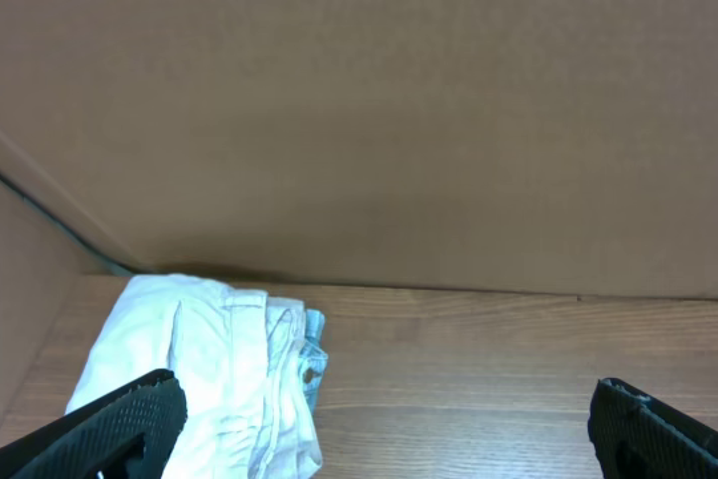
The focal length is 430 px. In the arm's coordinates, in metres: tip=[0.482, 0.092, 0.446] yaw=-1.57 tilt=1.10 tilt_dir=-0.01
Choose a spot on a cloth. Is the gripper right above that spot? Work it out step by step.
Cloth: at (233, 337)
Going straight down, the gripper lands: below the picture
Error right in the picture ≈ -0.162 m
Error up in the picture ≈ 0.172 m
Picture right, in the arm's axes = (cos(yaw), sin(yaw)) = (cos(-1.57), sin(-1.57)) = (0.001, -1.000)
Picture up, in the arm's axes = (-sin(yaw), cos(yaw)) = (1.000, 0.001)
Move = error right * picture right + error up * picture up = -0.162 * (0.001, -1.000) + 0.172 * (1.000, 0.001) = (0.172, 0.162) m
Goal = tip + move = (0.482, 0.092) + (0.172, 0.162) = (0.654, 0.254) m
Distance to move = sqrt(0.172^2 + 0.162^2) = 0.236 m
Lined up (within 0.02 m)? 0.236 >= 0.02, so no
